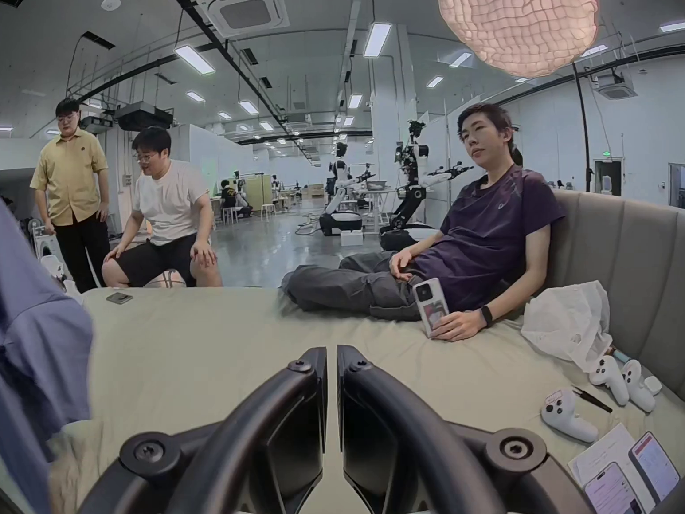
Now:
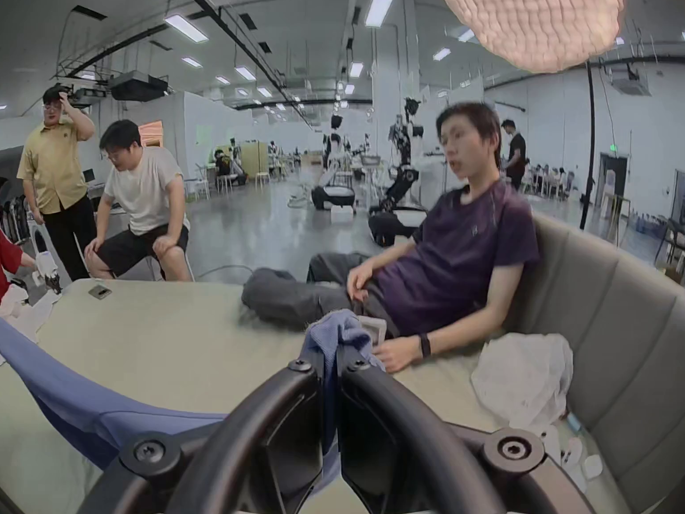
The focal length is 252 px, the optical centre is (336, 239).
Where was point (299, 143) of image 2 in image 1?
[299, 178]
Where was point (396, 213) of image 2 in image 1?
[407, 230]
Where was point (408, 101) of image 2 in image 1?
[412, 123]
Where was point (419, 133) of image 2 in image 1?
[424, 152]
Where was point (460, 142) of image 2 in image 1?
[480, 134]
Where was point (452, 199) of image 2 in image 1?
[474, 188]
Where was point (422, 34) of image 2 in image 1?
[416, 63]
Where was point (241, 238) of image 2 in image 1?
[248, 267]
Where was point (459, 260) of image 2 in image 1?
[491, 232]
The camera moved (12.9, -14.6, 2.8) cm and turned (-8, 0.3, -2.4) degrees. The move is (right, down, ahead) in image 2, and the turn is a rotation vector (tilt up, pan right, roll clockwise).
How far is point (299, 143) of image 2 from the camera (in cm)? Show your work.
Match in image 1: (299, 178)
Lens distortion: small
Without the rotation = (299, 178) rotated by (8, -0.3, 2.4) degrees = (299, 138)
Parallax in y = 138 - 143 = -5 px, too small to triangulate
Depth by eye ≈ 668.3 cm
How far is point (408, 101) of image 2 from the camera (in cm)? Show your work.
Match in image 1: (412, 123)
Lens distortion: too large to triangulate
Depth by eye ≈ 228.4 cm
